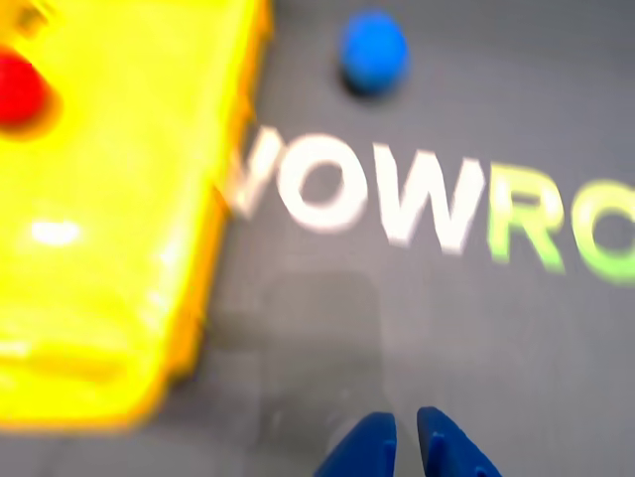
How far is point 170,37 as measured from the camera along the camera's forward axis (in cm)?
20.3

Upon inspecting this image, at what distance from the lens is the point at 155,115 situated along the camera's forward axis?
0.621 feet

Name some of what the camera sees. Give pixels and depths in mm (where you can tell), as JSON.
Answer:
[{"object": "ball", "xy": [19, 87]}, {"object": "blurred bin", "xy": [119, 248], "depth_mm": 171}]

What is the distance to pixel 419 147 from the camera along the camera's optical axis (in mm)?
186

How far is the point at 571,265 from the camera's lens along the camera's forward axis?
0.552 feet

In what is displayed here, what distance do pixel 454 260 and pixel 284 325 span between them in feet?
0.290

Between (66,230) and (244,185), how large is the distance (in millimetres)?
91

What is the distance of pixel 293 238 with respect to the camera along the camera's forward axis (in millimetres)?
172

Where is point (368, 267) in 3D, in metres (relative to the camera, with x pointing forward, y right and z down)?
(0.169, 0.026, 0.012)

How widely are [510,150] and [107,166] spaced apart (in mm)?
214

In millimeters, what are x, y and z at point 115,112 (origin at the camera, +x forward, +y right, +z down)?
(190, -110, -72)

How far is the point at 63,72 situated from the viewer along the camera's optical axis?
0.196 metres

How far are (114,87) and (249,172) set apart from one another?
93 millimetres

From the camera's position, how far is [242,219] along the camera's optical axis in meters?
0.175

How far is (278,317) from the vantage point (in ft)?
0.533
